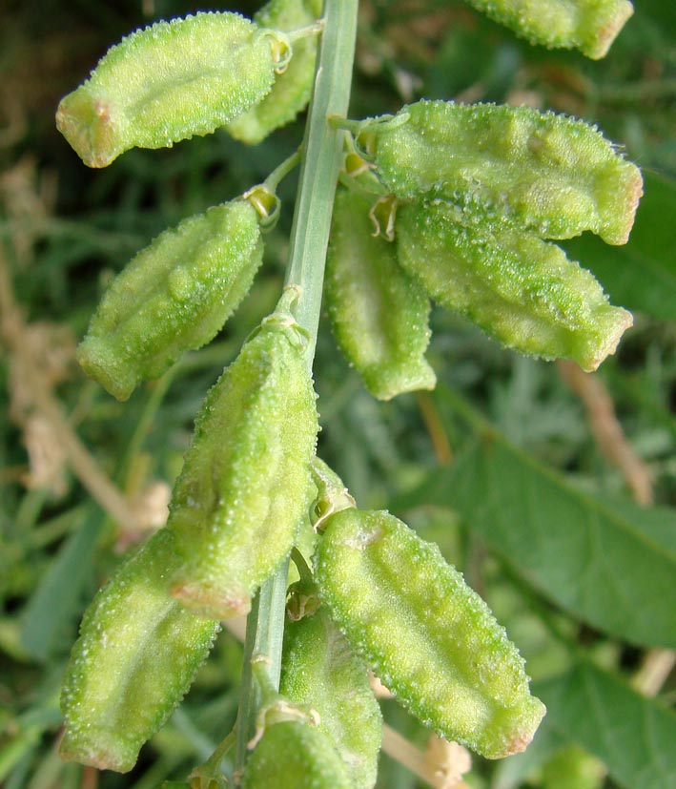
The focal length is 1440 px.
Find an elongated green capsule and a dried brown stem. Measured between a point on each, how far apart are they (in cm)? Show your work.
Elongated green capsule: pixel (244, 475), depth ≈ 5.5 cm
Dried brown stem: pixel (608, 430), depth ≈ 11.4 cm
Difference across the image ≈ 2.5 cm
Depth difference = 11.4 − 5.5 = 5.9 cm
Distance = √(difference across the image² + depth difference²) = √(2.5² + 5.9²) = 6.4 cm
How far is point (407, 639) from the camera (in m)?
0.058
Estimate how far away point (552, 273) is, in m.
0.061
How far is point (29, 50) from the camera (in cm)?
11.9
